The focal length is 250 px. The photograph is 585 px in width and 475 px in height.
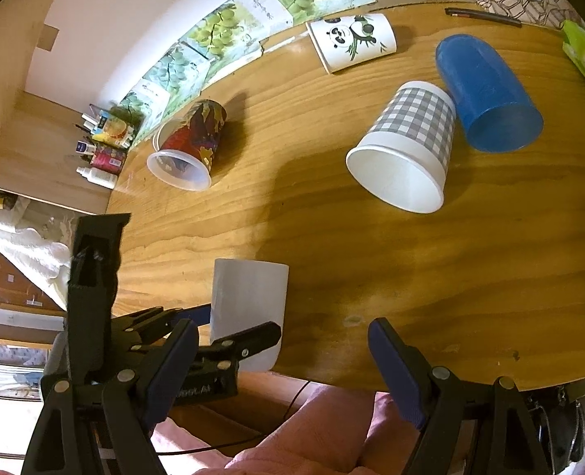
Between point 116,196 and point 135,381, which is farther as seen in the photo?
point 116,196

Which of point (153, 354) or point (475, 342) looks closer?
point (153, 354)

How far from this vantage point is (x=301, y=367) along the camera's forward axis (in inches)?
7.94

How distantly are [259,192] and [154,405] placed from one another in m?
0.234

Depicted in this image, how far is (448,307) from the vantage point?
15.4 cm

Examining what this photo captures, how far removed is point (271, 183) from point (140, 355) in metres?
0.206

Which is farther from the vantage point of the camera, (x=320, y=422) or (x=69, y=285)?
(x=320, y=422)

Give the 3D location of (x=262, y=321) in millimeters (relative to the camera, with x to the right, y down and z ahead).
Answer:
(-23, 65, 188)

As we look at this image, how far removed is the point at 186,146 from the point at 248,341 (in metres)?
0.227

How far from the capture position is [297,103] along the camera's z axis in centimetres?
27.6

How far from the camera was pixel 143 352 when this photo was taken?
0.394ft

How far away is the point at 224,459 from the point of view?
1.947ft

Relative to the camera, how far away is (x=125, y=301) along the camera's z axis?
1.329 feet

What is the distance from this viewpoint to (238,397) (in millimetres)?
1055

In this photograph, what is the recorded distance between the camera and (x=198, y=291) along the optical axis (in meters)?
0.291

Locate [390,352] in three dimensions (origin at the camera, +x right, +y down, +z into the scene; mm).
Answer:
(40, 46, 89)

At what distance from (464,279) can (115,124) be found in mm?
799

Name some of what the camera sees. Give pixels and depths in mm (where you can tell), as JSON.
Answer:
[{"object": "blue cup", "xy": [485, 91]}, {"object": "colourful plastic cup", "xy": [190, 144], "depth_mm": 268}, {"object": "panda cup", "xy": [352, 42], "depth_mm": 198}, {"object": "checked paper cup", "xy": [408, 148], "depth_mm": 128}]
